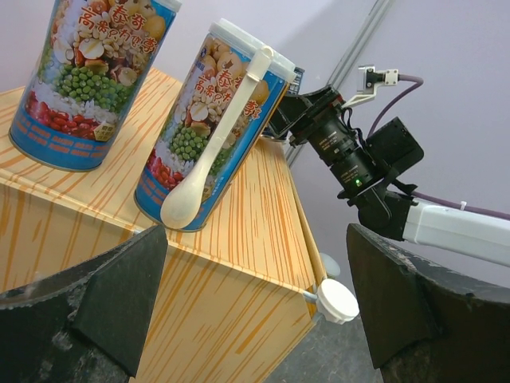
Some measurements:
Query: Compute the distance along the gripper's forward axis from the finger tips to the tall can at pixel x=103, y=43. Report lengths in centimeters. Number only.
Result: 10.9
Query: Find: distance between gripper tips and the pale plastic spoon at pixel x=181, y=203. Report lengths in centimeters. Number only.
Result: 8.1
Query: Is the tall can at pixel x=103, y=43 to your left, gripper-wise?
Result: yes
